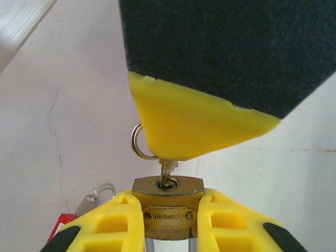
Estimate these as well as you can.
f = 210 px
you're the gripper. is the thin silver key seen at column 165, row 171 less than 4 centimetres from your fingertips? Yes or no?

Yes

